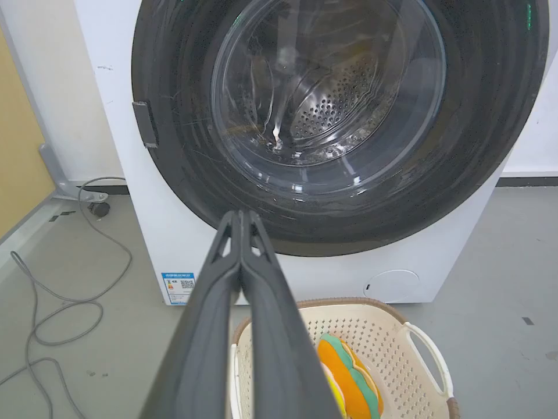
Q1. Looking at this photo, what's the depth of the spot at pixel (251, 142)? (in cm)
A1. 46.0

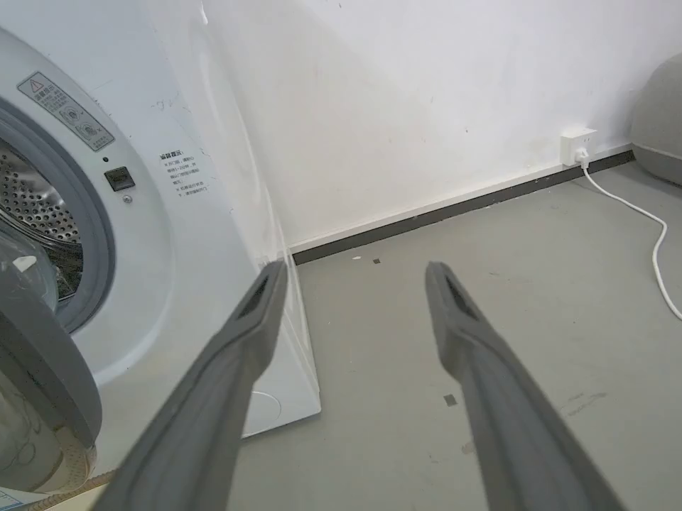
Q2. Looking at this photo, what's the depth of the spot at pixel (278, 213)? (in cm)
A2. 96.1

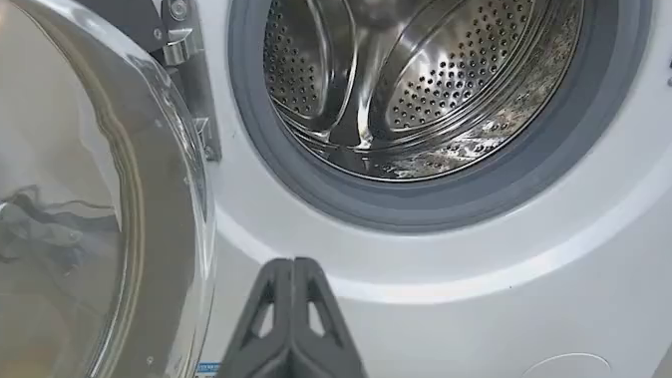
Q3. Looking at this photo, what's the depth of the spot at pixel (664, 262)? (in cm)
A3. 50.7

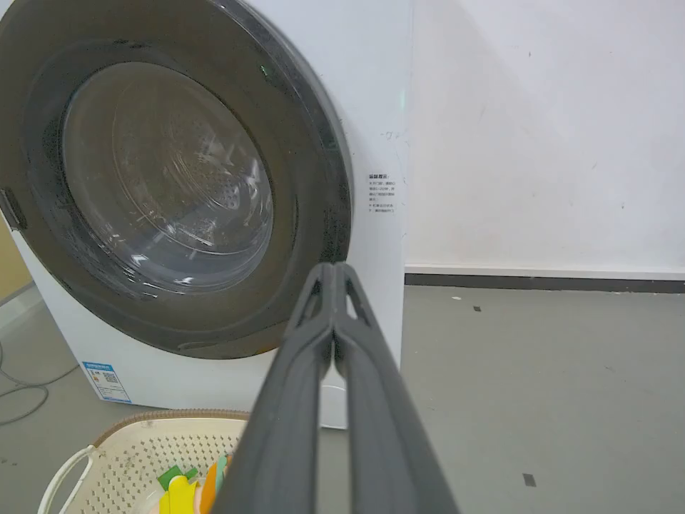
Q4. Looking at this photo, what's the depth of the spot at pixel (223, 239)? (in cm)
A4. 51.6

